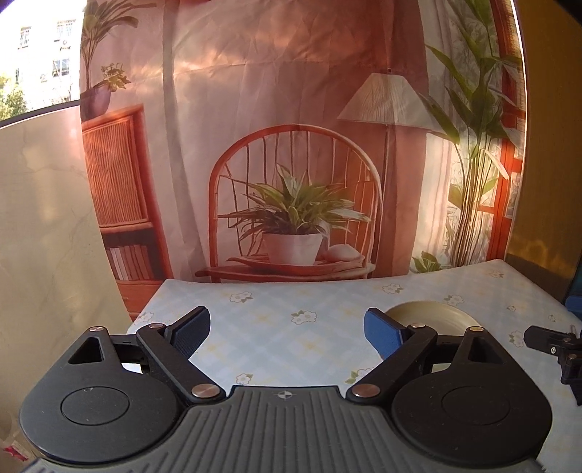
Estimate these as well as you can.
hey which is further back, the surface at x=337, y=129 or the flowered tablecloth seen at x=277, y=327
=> The surface at x=337, y=129.
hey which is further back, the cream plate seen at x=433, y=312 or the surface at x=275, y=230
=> The surface at x=275, y=230.
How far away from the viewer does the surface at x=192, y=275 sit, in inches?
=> 27.0 inches.
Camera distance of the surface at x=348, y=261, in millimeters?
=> 679 millimeters.
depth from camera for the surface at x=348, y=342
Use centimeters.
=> 41.2 centimeters.
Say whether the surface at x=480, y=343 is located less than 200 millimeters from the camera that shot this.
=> Yes.
